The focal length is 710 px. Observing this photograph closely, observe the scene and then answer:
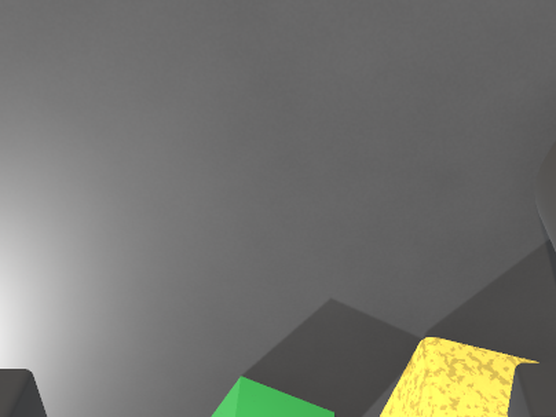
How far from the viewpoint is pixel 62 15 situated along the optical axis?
154 millimetres

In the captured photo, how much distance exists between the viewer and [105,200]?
179 mm

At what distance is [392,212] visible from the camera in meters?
0.176

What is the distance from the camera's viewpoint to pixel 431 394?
0.179 meters

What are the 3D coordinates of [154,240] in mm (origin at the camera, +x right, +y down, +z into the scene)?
(-31, 8, 185)

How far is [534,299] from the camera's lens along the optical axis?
188 millimetres

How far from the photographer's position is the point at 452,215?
0.175 meters

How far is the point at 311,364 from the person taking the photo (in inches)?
8.12

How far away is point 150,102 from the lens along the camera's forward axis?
0.537 ft

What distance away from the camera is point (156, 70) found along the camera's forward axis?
15.9 cm
